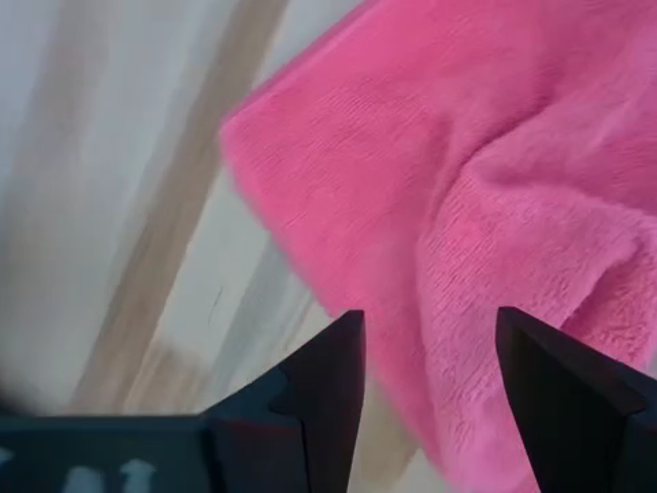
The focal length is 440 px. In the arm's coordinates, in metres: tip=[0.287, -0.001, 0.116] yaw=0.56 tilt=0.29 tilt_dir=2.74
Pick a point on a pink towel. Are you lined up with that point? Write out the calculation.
Pink towel: at (548, 180)
Where the gripper would land: (447, 265)
Error right in the image ~ 0.047 m
Error up in the image ~ 0.040 m
Image right, in the arm's axes = (cos(yaw), sin(yaw)) = (cos(0.56), sin(0.56)) = (0.847, 0.531)
Image up, in the arm's axes = (-sin(yaw), cos(yaw)) = (-0.531, 0.847)
Move = error right * image right + error up * image up = 0.047 * (0.847, 0.531) + 0.040 * (-0.531, 0.847) = (0.019, 0.059) m
New position = tip + move = (0.287, -0.001) + (0.019, 0.059) = (0.306, 0.058) m
Distance to move = sqrt(0.019**2 + 0.059**2) = 0.062 m
Lined up (within 0.02 m)? 0.062 >= 0.02, so no
